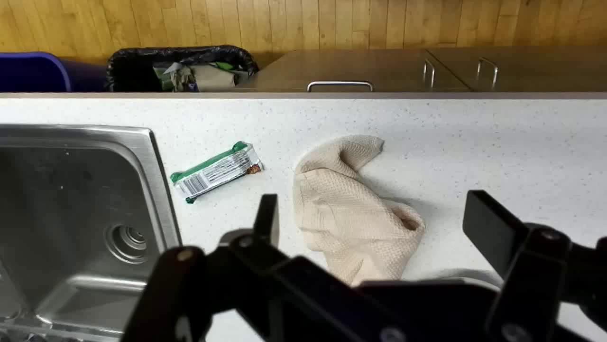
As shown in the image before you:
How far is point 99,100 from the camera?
0.486m

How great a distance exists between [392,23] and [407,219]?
102.3cm

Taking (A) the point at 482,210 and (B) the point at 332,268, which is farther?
(B) the point at 332,268

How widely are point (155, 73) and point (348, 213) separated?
0.723 m

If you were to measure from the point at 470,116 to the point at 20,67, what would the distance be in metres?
0.976

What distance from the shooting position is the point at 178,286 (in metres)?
0.094

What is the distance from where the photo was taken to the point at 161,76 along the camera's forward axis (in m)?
0.905

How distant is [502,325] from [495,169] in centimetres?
42.6

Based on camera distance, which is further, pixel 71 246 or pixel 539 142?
pixel 71 246

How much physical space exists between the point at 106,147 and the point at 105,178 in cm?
7.7

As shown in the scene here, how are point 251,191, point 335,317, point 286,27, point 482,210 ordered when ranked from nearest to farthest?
point 335,317, point 482,210, point 251,191, point 286,27

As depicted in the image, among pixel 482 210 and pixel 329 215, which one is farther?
pixel 329 215

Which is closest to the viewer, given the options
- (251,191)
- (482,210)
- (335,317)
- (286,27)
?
(335,317)

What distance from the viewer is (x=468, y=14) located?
3.988ft

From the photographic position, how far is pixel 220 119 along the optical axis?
0.469 m

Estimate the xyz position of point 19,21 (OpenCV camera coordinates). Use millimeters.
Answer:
(-1257, -660, 1529)

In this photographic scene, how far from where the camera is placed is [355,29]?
1.296 m

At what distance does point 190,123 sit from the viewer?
0.479m

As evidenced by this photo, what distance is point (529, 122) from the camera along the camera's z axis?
0.413m

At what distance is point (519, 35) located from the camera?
1215mm

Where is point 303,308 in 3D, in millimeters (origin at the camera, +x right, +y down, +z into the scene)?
(-1, 33, 84)

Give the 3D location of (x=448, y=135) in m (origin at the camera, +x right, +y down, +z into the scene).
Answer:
(0.178, -0.046, 0.435)

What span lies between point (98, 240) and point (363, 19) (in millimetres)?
1108
